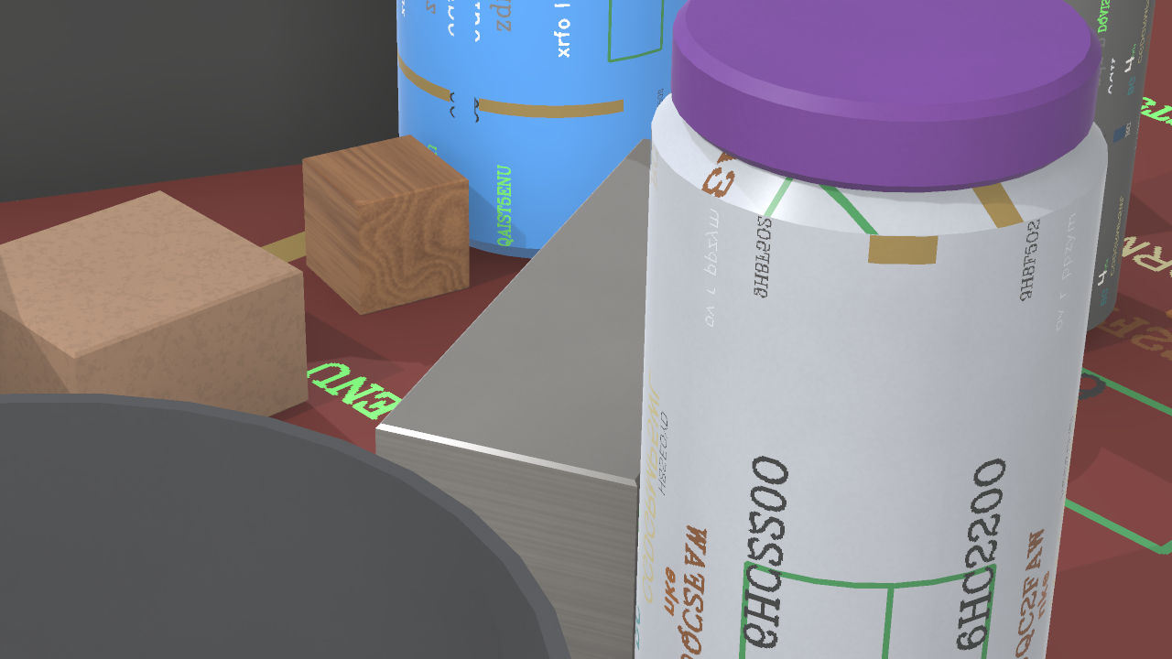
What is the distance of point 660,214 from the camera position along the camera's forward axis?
1.399 feet

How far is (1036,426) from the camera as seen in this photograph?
427 mm

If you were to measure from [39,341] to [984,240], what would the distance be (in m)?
0.250

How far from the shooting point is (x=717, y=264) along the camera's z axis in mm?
414

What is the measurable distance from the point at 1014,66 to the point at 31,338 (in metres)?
0.256

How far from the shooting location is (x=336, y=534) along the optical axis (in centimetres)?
42.1

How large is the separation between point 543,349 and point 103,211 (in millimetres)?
148

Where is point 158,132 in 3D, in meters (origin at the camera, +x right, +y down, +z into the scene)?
(-0.119, -0.055, 0.713)

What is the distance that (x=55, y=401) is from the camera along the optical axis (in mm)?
425

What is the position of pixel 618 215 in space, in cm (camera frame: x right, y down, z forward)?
(0.7, -2.6, 58.1)

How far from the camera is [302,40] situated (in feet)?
2.344

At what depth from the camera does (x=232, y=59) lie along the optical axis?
0.710 metres

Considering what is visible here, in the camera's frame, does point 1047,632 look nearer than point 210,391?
Yes

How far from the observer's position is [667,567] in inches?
17.79

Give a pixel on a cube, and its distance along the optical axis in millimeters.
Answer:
(386, 223), 644 millimeters

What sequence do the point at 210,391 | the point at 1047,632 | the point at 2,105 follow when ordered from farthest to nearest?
the point at 2,105
the point at 210,391
the point at 1047,632

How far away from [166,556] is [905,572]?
12.5 cm

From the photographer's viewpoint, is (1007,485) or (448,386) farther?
(448,386)
